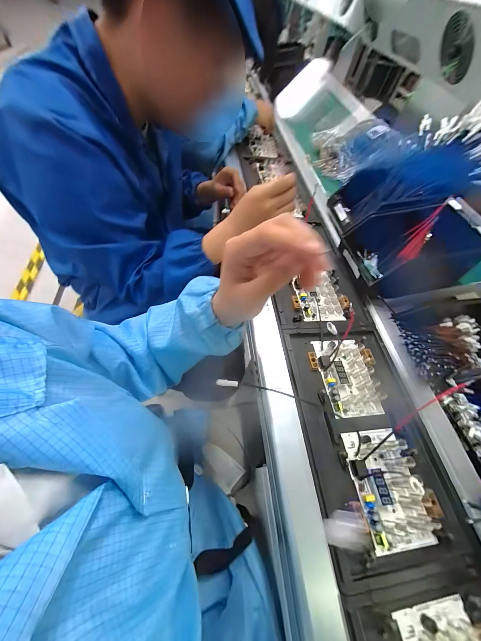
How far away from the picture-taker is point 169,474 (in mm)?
263

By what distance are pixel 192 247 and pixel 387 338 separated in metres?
0.428

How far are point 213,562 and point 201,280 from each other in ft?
1.211

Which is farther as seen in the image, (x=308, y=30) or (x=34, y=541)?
(x=308, y=30)

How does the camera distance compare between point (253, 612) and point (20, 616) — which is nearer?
point (20, 616)

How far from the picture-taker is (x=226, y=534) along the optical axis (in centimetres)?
37.5

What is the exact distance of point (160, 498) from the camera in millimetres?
231

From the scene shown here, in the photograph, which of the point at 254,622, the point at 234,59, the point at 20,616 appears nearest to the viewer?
the point at 20,616

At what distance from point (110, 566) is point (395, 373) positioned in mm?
463

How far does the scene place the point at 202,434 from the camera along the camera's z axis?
0.486m

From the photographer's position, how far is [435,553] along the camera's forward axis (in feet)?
0.985

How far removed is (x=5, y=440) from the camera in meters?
0.143

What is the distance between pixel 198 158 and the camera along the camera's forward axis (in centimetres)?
77.2

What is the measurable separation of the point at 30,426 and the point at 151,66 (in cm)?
60.5

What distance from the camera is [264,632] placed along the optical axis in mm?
358

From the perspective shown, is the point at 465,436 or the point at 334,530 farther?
the point at 465,436

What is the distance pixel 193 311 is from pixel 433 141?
2.496 feet

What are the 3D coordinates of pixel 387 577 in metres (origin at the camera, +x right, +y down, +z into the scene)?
(0.171, 0.298, 0.277)

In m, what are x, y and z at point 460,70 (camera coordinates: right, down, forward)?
(0.507, -0.577, 0.551)

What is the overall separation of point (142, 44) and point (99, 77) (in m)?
0.088

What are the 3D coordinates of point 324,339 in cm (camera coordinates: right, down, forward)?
(15.9, 3.6, 45.3)

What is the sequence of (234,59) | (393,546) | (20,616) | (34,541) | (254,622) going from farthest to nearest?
1. (234,59)
2. (254,622)
3. (393,546)
4. (34,541)
5. (20,616)

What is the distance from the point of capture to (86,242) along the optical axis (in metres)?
0.426
